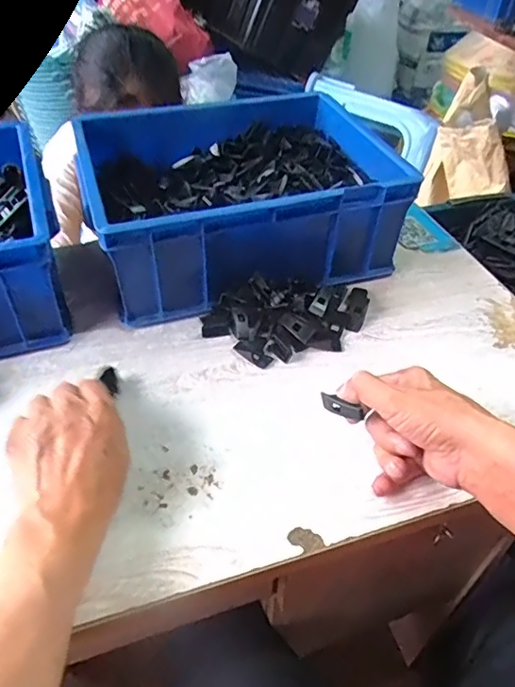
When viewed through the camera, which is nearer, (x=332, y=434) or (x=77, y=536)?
(x=77, y=536)

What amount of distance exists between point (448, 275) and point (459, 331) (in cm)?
10.7

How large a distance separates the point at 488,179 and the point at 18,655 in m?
1.677

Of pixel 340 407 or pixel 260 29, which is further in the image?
pixel 260 29

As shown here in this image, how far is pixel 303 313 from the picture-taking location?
1.831 ft

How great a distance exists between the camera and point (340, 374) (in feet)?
1.696

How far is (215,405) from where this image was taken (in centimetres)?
49.6

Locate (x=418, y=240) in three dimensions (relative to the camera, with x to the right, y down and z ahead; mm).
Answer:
(215, -138, 704)

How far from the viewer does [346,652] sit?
34.60 inches

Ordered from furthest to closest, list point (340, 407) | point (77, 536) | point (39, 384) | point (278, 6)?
1. point (278, 6)
2. point (39, 384)
3. point (340, 407)
4. point (77, 536)

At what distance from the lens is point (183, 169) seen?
0.697 metres

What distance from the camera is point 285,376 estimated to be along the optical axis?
519 millimetres

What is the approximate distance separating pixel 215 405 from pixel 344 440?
0.124 metres

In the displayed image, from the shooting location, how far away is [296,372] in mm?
521

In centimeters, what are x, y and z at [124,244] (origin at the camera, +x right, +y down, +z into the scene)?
(-12.3, -9.2, 48.9)

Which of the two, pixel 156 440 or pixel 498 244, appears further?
pixel 498 244

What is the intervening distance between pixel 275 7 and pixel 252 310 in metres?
1.773

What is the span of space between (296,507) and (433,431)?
12.4 centimetres

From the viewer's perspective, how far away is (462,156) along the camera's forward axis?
156.9 cm

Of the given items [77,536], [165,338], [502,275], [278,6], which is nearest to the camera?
[77,536]

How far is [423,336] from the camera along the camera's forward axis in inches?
22.12

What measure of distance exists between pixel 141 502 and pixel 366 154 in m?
0.525

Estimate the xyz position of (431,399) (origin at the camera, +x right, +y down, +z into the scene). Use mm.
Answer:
(127, 41, 384)
